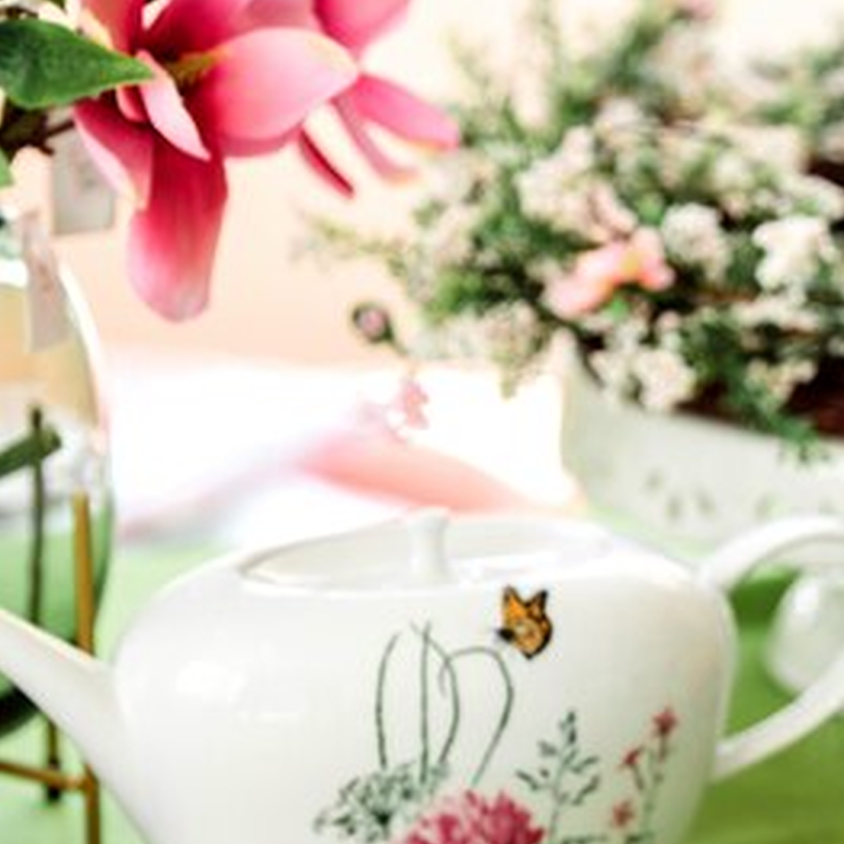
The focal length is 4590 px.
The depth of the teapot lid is 4.2 feet.
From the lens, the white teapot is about 4.1 feet away.
